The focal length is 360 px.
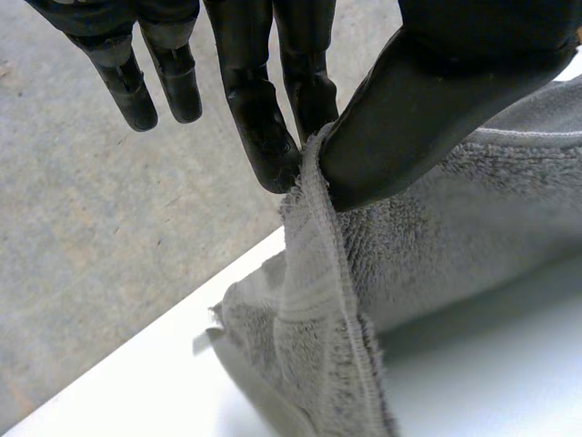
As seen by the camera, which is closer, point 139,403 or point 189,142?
point 139,403

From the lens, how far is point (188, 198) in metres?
0.596

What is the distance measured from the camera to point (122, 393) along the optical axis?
1.341 ft

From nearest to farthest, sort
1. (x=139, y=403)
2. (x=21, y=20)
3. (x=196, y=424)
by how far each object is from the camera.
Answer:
(x=196, y=424) → (x=139, y=403) → (x=21, y=20)

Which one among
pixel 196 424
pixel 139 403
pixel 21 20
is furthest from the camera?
pixel 21 20

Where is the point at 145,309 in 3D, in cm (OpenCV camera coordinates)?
(-23.4, 14.1, 56.6)

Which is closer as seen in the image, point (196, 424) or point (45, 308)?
point (196, 424)

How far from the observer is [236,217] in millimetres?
636

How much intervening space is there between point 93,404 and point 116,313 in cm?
15.1

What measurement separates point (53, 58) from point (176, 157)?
0.700 feet

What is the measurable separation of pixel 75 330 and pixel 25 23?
17.29 inches

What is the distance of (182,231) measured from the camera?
592 millimetres

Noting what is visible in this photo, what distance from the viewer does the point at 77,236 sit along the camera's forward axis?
521mm

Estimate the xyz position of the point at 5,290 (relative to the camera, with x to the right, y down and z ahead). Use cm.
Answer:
(-39.1, 9.5, 48.3)

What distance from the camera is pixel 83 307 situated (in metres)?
0.526

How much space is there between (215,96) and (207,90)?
16mm

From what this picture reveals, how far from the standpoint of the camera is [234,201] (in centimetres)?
63.4

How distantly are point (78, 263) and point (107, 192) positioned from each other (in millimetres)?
113

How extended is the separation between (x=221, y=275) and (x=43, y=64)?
0.402m

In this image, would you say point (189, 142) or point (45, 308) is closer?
point (45, 308)

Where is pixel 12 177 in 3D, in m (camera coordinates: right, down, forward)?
(-0.383, -0.061, 0.484)

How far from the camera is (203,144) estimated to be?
60.7 centimetres

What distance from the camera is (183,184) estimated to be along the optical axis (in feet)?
1.942
